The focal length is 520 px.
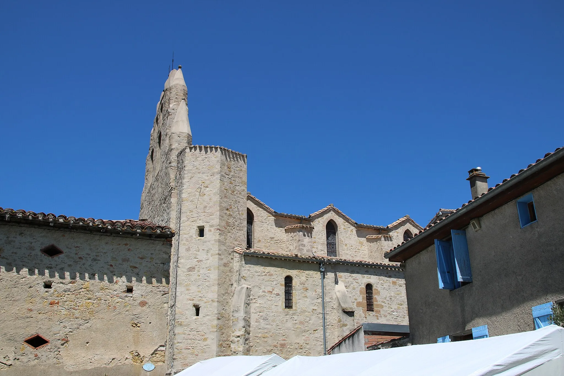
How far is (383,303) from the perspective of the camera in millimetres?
26547

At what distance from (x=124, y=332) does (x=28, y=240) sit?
139 inches

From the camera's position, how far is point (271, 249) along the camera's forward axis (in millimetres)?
29297

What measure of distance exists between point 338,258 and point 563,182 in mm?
17155

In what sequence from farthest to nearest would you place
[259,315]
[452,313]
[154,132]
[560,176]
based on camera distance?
[154,132] > [259,315] > [452,313] > [560,176]

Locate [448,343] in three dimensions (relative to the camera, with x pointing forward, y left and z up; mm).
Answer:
(7500, -2381, -2229)

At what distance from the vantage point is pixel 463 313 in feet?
40.7

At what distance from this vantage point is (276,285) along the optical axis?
2412 cm

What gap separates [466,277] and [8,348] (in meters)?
11.3

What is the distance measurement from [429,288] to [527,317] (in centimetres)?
356

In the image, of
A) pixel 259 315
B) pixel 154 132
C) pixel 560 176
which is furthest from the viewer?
pixel 154 132

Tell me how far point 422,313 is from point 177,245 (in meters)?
12.8

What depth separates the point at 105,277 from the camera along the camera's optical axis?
14391 mm

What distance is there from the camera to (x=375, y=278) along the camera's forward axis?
26.9 metres

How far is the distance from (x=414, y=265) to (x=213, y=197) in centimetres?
1195

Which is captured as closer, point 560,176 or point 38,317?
point 560,176

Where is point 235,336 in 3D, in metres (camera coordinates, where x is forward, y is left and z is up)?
(22.42, 2.00, -6.36)

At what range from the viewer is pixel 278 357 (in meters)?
11.3

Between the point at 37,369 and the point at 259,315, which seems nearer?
the point at 37,369

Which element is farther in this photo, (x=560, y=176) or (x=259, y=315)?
(x=259, y=315)

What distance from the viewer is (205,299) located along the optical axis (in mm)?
22438

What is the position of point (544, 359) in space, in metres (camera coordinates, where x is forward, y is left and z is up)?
(6.12, -3.07, -2.00)

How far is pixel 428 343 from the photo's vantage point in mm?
13750
